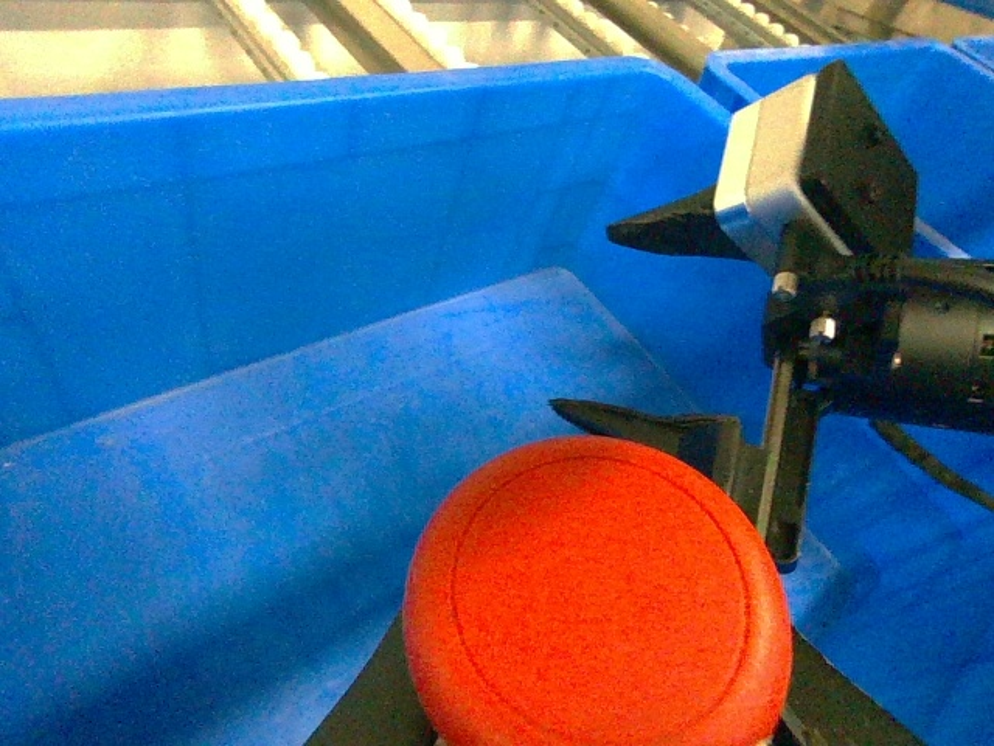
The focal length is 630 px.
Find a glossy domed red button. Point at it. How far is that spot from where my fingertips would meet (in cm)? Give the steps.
Where the fingertips would meet: pixel (566, 527), depth ≈ 10.0 cm
Glossy domed red button: pixel (598, 599), depth ≈ 6.2 cm
Ahead = object depth − fingertip depth = 6.2 − 10.0 = -3.8 cm
Right of the fingertips ≈ 0.0 cm
Down from the fingertips ≈ -0.1 cm
Total distance = √(ahead² + right² + down²) = √((-3.8)² + 0.0² + (-0.1)²) = 3.8 cm
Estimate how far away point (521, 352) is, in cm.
42.3
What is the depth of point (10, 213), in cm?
21.1
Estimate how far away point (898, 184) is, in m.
0.180
